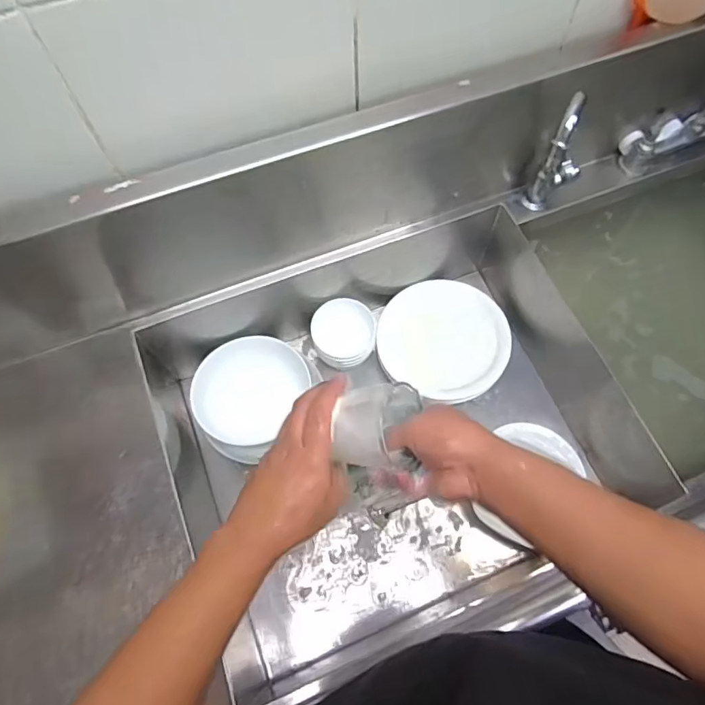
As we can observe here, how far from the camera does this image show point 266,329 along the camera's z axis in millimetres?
909

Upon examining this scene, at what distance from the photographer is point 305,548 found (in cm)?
82.1

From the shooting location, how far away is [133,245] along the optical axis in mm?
814

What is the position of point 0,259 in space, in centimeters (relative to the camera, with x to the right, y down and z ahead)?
(-43.0, -11.4, 66.6)

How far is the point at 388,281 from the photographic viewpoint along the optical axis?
942mm

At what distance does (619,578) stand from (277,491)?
0.903 feet

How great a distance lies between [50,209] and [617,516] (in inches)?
24.34

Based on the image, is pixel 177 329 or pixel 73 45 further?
pixel 177 329

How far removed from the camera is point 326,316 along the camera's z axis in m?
0.875

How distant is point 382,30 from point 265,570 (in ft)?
2.240

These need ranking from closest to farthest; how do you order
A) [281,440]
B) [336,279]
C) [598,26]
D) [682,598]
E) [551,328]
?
[682,598]
[281,440]
[598,26]
[551,328]
[336,279]

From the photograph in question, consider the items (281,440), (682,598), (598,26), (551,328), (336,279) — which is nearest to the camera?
(682,598)

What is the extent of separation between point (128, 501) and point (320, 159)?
677 mm

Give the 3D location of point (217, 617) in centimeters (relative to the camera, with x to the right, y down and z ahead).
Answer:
(-10.3, 20.4, 40.8)

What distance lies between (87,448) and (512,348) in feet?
2.198

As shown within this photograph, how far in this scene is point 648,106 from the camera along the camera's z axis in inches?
32.32

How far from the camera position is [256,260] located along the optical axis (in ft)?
2.778

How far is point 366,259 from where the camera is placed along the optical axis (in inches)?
36.25

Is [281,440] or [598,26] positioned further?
[598,26]

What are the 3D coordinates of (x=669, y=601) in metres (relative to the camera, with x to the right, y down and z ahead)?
(0.219, 0.172, 0.350)

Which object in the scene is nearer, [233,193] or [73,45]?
[73,45]

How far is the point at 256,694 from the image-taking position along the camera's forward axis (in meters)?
0.730

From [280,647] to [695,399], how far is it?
2.284 ft
